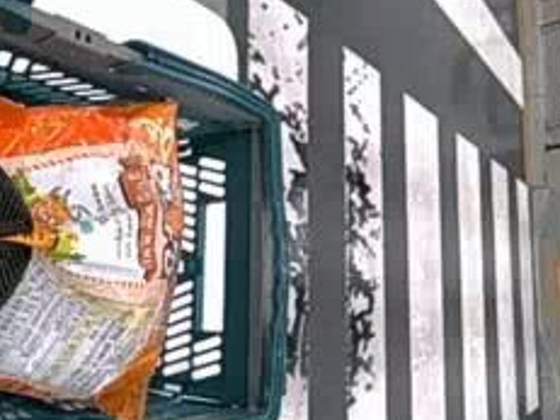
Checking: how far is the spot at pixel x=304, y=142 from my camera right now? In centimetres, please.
220.9 centimetres.
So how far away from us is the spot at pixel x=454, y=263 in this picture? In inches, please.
146.0 inches.
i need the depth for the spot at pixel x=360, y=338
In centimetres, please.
247.2 centimetres.
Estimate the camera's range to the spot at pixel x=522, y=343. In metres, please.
5.159 metres.
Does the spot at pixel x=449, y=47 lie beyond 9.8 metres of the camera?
No.
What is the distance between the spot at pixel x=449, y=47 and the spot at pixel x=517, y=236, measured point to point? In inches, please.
85.5 inches.
